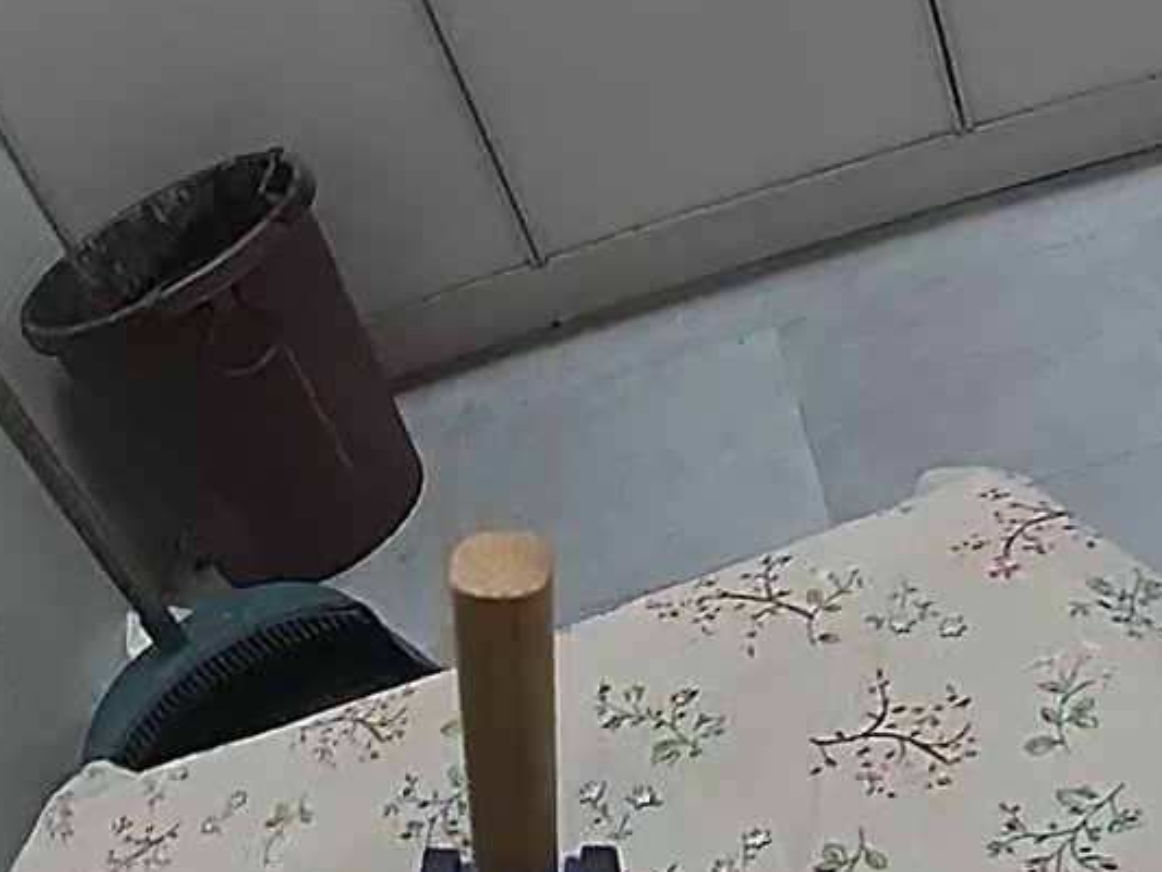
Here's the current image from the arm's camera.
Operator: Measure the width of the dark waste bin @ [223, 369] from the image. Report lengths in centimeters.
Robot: About 22 centimeters
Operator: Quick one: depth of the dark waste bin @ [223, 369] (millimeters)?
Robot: About 968 millimeters
